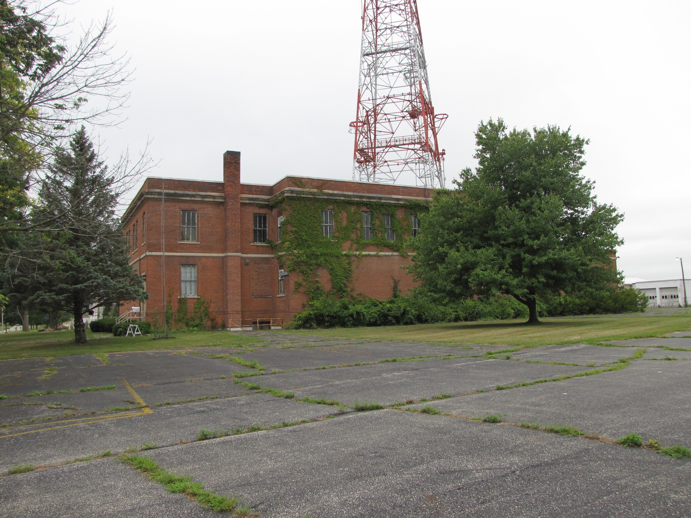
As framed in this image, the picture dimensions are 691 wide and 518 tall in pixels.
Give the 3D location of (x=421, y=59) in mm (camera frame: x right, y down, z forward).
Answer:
(5197, -13595, 35375)

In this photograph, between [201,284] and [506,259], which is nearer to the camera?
[506,259]

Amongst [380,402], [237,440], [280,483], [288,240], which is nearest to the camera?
[280,483]

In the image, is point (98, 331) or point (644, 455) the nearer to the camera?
point (644, 455)

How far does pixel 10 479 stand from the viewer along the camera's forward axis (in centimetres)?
438

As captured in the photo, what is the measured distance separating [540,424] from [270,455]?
9.26 feet

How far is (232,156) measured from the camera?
31.9 metres

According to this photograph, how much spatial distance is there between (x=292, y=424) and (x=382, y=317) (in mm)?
26021

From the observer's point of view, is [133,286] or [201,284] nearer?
[133,286]

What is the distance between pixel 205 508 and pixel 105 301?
2298 cm

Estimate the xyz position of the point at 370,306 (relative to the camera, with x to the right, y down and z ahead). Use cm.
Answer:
(153, 289, 3169)

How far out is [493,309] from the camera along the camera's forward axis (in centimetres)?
3559

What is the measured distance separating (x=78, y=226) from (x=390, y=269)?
26387mm

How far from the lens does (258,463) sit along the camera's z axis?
4539mm

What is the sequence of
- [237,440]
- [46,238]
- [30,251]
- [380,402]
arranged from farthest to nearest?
[46,238], [30,251], [380,402], [237,440]

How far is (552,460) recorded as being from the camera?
14.2ft

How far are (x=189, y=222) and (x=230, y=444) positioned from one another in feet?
90.9

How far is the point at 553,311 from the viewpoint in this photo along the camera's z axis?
39.2m

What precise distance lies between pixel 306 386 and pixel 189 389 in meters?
1.99

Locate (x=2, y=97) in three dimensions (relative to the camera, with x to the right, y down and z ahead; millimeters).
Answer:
(-6299, -2974, 9562)

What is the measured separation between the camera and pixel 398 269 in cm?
3397

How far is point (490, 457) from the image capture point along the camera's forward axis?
4.47 meters

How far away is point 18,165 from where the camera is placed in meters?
9.09
